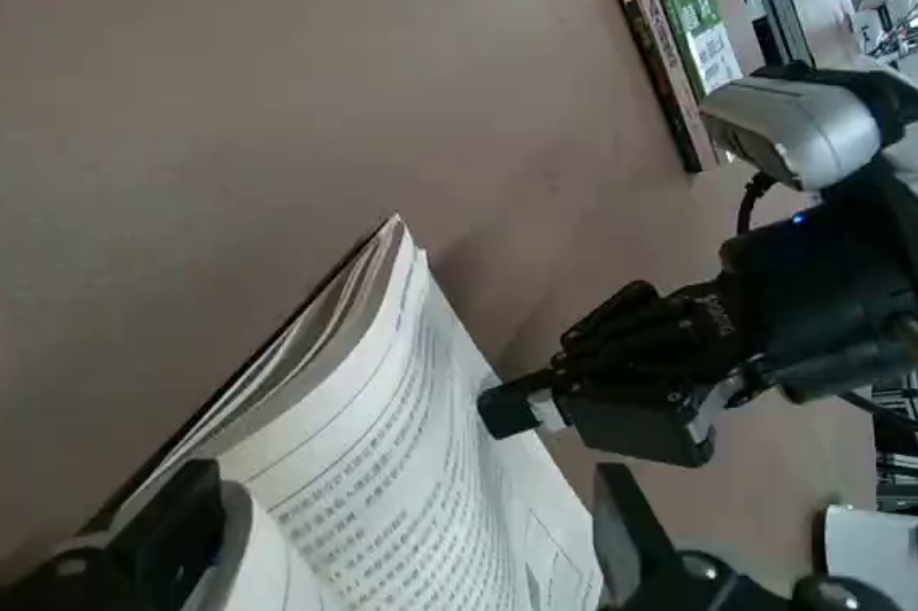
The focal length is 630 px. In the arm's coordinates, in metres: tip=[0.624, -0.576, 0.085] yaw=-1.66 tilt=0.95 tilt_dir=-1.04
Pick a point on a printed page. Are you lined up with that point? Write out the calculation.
Printed page: at (262, 597)
Where the gripper would land, going straight down: (286, 476)
Gap right in the picture ≈ -0.020 m
Gap up in the picture ≈ -0.030 m
Picture right, in the arm's axes = (cos(yaw), sin(yaw)) = (cos(-1.66), sin(-1.66)) = (-0.089, -0.996)
Picture up, in the arm's axes = (-sin(yaw), cos(yaw)) = (0.996, -0.089)
Move = gap right × picture right + gap up × picture up = -0.020 × (-0.089, -0.996) + (-0.030) × (0.996, -0.089) = (-0.028, 0.023) m
New position = tip + move = (0.624, -0.576) + (-0.028, 0.023) = (0.596, -0.553) m
Distance to move = √((-0.028)² + 0.023²) = 0.036 m
Lined up (within 0.02 m)? 0.036 ≥ 0.02, so no
